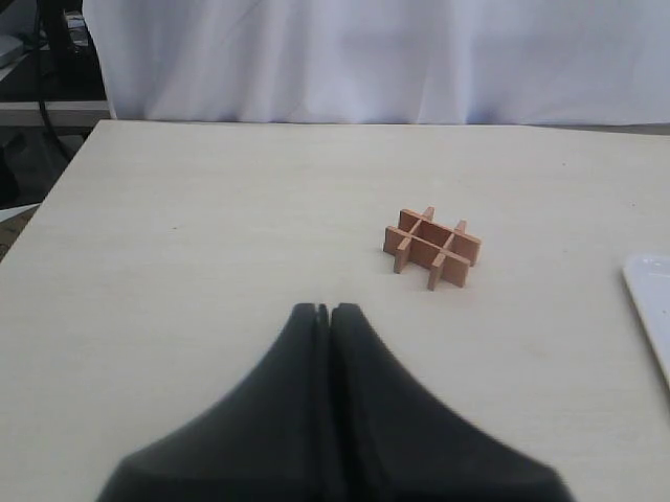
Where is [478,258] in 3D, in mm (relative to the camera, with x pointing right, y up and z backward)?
(125, -27, -442)

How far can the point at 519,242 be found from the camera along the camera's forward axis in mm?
466

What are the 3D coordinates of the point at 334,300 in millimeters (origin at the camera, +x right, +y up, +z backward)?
(1, -56, -394)

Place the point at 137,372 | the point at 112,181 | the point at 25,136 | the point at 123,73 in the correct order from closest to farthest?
1. the point at 137,372
2. the point at 112,181
3. the point at 123,73
4. the point at 25,136

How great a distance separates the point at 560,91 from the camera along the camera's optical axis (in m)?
0.671

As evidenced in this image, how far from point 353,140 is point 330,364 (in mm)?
555

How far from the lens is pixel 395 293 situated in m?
0.402

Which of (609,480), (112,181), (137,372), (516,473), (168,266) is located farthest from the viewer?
(112,181)

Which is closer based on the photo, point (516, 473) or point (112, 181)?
point (516, 473)

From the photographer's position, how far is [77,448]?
29.0 centimetres

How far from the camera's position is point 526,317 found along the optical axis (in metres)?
0.384

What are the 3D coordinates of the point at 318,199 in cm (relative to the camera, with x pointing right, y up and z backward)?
(-1.4, 2.9, -52.0)

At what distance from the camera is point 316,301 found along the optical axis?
392 millimetres

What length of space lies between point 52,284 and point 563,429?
0.373 m

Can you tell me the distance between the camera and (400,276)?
41.9 centimetres

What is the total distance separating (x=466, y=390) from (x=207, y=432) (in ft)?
0.962

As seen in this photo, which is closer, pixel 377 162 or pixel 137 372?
pixel 137 372

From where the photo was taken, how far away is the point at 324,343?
0.097m

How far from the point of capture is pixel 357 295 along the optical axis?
0.399m

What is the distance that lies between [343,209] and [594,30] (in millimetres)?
392

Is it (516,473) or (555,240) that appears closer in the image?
(516,473)

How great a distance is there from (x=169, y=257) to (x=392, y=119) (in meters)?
0.374

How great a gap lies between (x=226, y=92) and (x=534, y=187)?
1.256ft
